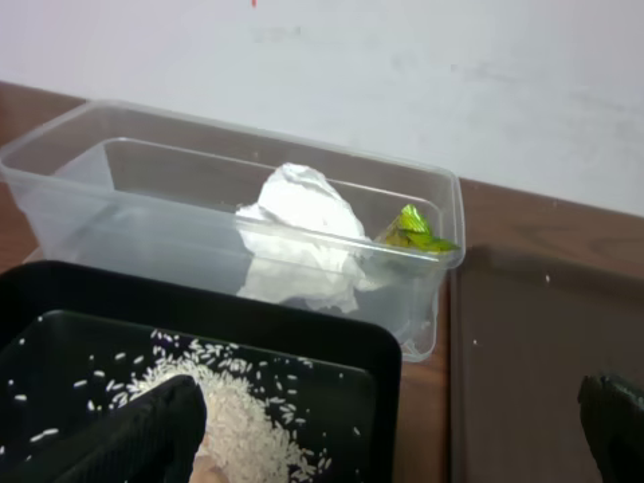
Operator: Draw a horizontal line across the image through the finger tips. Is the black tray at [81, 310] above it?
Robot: Yes
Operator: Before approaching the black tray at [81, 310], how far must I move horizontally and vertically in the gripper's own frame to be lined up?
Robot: 22.9 centimeters to the left and 11.4 centimeters down
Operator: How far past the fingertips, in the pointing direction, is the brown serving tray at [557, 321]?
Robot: 26.8 centimeters
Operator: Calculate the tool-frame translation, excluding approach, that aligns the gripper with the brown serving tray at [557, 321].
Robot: 16.0 centimeters to the right and 17.7 centimeters down
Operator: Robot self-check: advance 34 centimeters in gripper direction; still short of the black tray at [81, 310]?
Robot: No
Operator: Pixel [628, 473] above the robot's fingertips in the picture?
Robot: No
